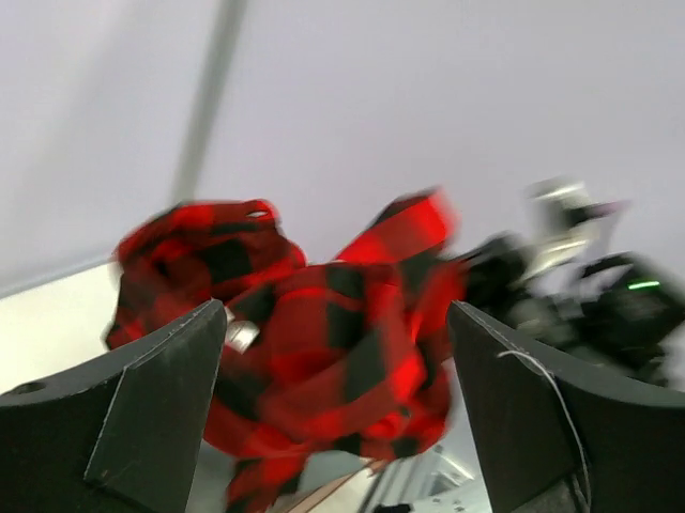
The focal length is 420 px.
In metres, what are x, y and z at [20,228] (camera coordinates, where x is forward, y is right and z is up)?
(0.704, -0.551, 0.055)

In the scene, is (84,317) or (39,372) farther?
(84,317)

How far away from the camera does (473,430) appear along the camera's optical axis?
127 millimetres

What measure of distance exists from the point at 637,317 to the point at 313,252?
644mm

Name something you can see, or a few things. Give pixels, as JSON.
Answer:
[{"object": "plaid shirt", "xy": [322, 332]}]

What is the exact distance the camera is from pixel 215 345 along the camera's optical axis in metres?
0.138

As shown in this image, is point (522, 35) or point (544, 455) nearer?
point (544, 455)

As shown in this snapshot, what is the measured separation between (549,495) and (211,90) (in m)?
0.927

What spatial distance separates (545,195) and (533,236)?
0.402m

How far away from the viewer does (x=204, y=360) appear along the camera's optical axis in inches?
5.00

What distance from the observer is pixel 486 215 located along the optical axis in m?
0.694

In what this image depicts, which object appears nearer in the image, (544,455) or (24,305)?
(544,455)

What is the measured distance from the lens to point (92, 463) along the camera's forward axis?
0.231ft

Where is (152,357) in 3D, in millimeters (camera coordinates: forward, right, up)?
(93, -43, -22)

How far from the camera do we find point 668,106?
543 millimetres

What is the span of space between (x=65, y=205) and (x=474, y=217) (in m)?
0.730

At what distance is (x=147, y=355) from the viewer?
0.094 meters

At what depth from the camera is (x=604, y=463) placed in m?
0.064
